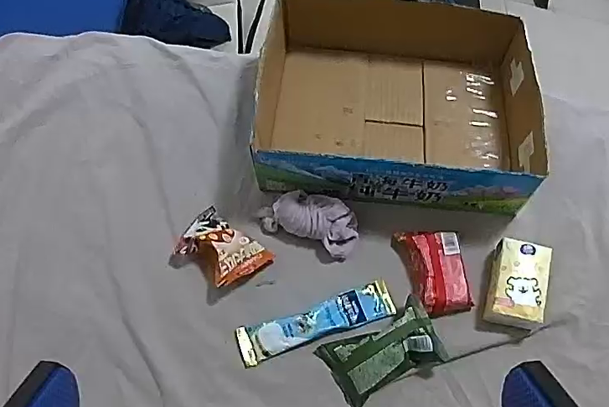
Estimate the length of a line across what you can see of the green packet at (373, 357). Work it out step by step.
True span: about 10.5 cm
Edge pixels: (336, 379), (432, 324)
Apparent span = sqrt((432 - 336)^2 + (379 - 324)^2) = 111 px
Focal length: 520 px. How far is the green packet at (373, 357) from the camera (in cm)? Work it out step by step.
Distance from the camera = focal length * true span / apparent span = 520 * 10.5 / 111 = 49.2 cm
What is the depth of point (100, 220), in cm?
56.1
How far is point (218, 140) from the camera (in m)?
0.608
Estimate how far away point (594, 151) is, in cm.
59.0
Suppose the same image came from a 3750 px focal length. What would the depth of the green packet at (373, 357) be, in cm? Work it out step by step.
Distance from the camera = focal length * true span / apparent span = 3750 * 10.5 / 111 = 354.7 cm
